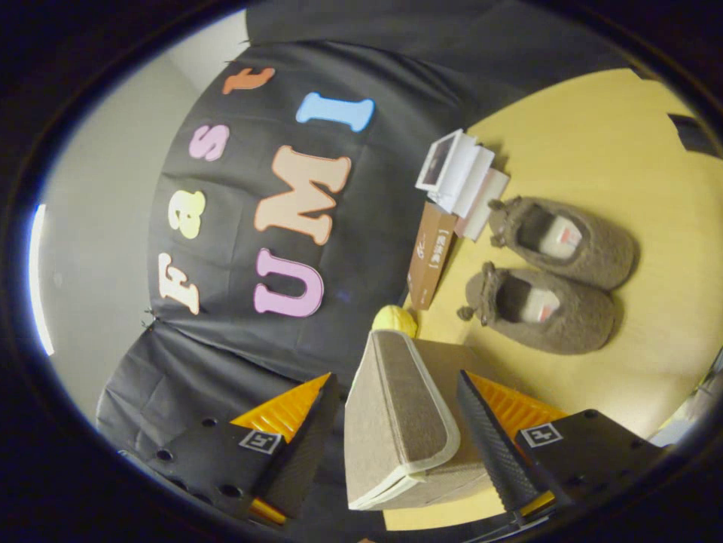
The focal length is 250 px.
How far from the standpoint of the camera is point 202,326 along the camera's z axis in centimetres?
104.2

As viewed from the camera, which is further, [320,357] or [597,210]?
[320,357]

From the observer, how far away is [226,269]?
975 mm

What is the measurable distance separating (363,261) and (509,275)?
73.8cm

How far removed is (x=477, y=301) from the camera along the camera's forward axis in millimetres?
288

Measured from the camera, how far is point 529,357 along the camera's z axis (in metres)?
0.231

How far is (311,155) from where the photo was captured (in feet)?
2.801

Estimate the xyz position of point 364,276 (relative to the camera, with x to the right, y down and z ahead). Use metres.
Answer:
(0.010, 0.022, 0.976)

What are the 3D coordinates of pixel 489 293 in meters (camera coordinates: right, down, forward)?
(0.141, 0.028, 0.247)

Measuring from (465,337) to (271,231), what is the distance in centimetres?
83.0

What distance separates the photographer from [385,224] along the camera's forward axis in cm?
92.0

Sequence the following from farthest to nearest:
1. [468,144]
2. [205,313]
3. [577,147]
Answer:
[205,313], [468,144], [577,147]

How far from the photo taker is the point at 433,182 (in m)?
0.526

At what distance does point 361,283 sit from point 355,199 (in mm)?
375

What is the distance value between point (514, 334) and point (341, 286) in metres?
0.812

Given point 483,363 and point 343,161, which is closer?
point 483,363

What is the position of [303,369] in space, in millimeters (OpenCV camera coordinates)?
(-295, 531, 1077)

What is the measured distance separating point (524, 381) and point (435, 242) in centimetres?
38.5

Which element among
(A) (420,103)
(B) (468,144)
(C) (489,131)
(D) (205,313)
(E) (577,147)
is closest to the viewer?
(E) (577,147)

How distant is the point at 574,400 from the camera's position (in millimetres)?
140

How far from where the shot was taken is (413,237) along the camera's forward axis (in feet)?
3.042

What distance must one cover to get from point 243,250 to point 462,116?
3.604 ft

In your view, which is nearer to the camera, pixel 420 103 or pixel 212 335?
pixel 420 103
